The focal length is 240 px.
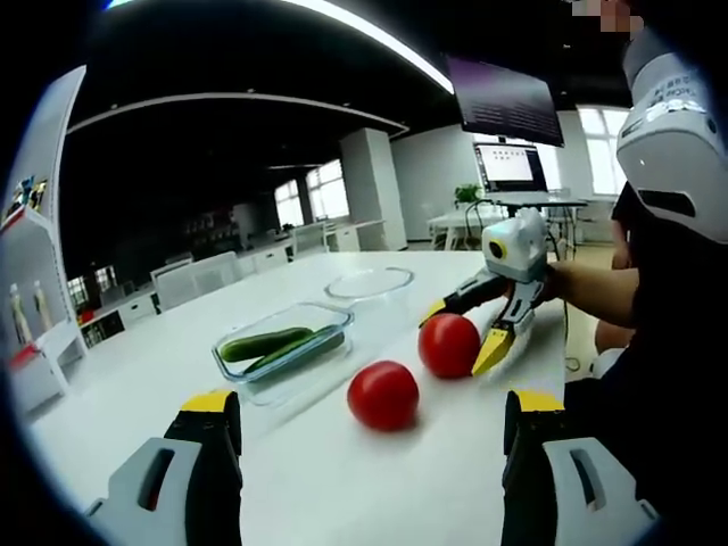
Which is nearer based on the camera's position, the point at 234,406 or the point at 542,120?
the point at 234,406

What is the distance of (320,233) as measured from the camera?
290.9cm

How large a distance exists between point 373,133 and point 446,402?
4.79m

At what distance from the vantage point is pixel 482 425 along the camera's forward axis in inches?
6.79

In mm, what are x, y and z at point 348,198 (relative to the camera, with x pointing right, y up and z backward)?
(-471, 1584, -4674)

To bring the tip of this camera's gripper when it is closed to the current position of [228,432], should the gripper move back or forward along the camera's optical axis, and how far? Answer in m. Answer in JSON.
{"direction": "back", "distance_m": 0.060}

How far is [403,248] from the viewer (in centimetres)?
481.4

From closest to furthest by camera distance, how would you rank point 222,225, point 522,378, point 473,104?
point 522,378 → point 473,104 → point 222,225

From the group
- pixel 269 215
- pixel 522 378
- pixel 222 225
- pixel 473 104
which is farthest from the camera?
pixel 269 215

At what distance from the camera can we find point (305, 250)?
2.79m

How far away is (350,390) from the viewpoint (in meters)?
0.20

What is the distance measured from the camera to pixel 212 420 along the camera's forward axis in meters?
0.07

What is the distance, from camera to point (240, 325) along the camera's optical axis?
502 millimetres

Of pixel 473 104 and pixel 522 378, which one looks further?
pixel 473 104

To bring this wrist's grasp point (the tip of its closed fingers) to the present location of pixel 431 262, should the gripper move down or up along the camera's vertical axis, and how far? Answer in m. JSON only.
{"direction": "up", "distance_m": 0.098}

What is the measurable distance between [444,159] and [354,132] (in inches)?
73.16

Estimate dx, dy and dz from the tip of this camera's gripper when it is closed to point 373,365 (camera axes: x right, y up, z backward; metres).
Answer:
(0.004, -0.031, -0.088)

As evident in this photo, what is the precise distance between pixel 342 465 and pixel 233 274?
112.5cm

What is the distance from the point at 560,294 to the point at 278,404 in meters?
0.41

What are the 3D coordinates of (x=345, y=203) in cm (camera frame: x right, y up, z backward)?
(-56.9, 157.1, -493.7)

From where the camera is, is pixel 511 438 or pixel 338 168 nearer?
pixel 511 438

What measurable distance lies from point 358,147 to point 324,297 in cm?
434.1

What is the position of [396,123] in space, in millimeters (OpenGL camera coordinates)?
(472, 2966, -3958)

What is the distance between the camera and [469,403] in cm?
20.5

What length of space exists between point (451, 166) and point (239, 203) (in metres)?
4.01

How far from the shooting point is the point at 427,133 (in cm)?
428.3

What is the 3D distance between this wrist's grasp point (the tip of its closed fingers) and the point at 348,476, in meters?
0.12
